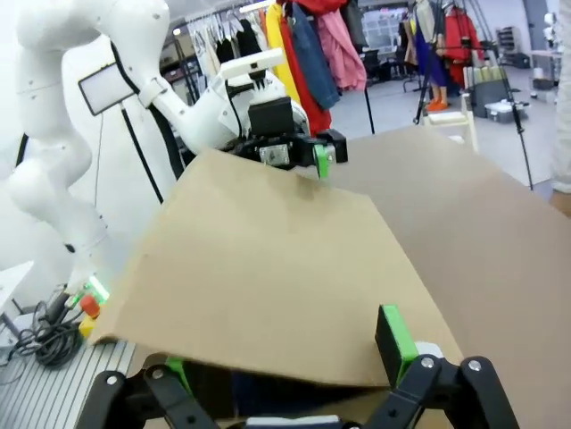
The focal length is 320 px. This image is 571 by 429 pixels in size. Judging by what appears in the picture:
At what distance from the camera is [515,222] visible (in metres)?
0.349

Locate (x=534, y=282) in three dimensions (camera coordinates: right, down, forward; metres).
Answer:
(0.259, 0.065, 0.262)

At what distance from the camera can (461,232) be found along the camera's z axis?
371mm

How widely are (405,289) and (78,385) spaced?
61.7 cm

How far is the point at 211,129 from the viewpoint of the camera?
1.450 feet

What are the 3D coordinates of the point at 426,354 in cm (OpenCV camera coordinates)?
(5.0, 4.7, 10.0)

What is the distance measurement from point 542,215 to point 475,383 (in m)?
0.390

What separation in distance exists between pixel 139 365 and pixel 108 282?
407 mm

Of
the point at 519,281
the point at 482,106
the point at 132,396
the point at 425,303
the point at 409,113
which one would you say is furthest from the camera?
the point at 409,113

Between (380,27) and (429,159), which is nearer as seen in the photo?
(429,159)

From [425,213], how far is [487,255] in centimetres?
12.4

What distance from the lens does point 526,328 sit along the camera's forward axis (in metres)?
0.225

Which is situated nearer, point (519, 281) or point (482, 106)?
point (519, 281)

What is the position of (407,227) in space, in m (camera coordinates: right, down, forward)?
(0.163, 0.009, 0.415)

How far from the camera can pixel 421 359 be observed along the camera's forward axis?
0.320ft

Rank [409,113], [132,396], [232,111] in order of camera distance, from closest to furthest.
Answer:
[132,396] → [232,111] → [409,113]

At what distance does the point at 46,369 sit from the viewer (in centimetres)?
53.0

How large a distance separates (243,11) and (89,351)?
182.3 cm

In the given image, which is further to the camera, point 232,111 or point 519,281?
point 232,111

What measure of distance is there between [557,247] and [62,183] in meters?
0.834

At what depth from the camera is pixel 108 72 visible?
2.478 ft

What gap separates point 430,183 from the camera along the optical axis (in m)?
0.499

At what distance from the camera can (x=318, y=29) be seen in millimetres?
1594
